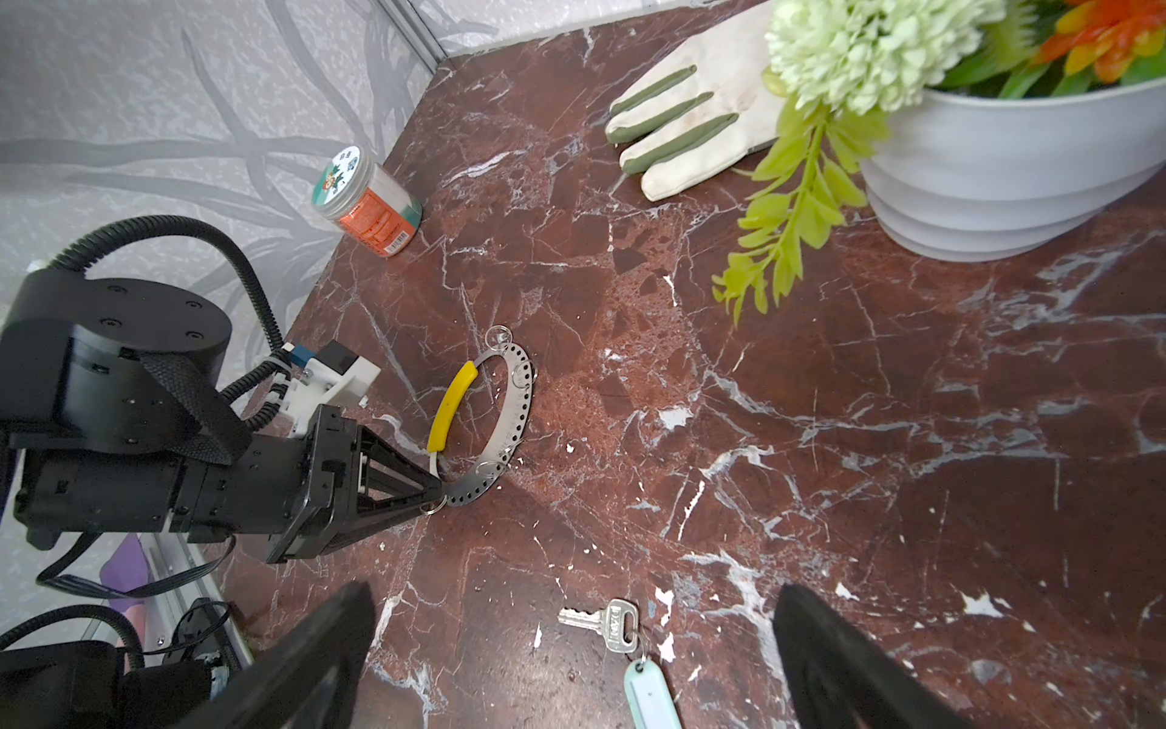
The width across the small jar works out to 76 millimeters.
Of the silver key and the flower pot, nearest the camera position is the flower pot.
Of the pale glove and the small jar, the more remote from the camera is the small jar.
